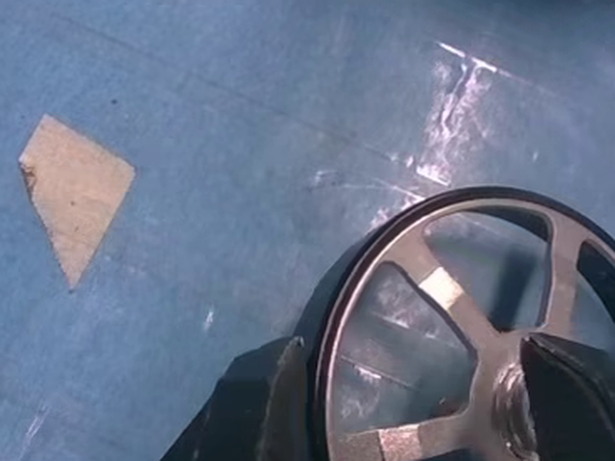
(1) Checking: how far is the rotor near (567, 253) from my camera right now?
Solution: roughly 0.129 m
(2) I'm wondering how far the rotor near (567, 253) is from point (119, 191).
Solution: roughly 0.094 m
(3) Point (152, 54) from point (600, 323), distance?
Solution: roughly 0.115 m
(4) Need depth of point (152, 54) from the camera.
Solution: roughly 0.152 m
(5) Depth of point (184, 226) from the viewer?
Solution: roughly 0.142 m
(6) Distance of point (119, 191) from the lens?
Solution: roughly 0.143 m
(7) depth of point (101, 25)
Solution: roughly 0.154 m
